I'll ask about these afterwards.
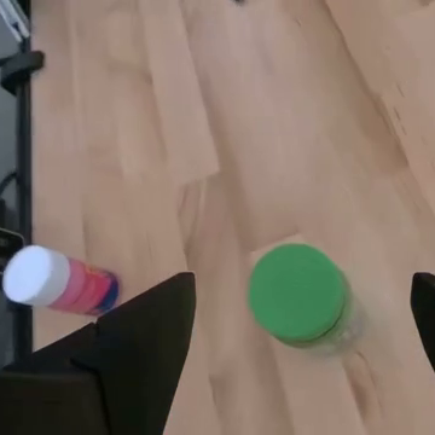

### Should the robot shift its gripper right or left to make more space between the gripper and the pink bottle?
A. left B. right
B.

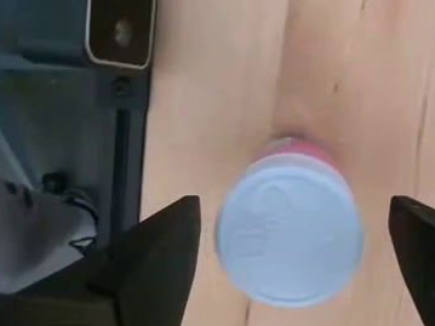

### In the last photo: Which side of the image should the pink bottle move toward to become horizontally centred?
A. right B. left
B.

